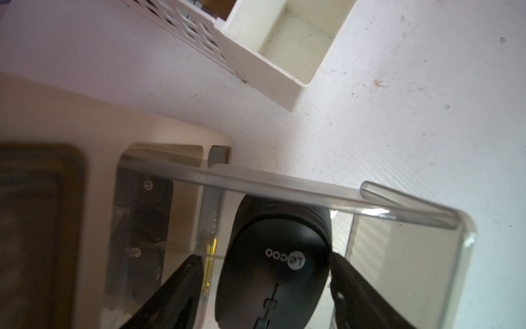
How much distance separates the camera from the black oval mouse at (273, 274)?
Its depth is about 91 mm.
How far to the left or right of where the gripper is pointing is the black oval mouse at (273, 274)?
Roughly 5 mm to the right.
